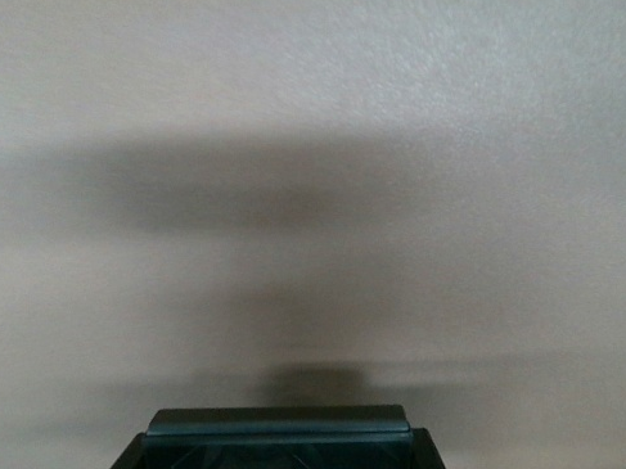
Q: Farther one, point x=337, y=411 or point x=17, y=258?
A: Point x=17, y=258
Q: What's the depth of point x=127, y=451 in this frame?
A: 13.6 cm
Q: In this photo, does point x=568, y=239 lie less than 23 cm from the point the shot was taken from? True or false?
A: True
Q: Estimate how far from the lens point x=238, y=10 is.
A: 14.8 cm
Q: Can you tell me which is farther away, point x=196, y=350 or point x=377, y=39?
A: Point x=196, y=350
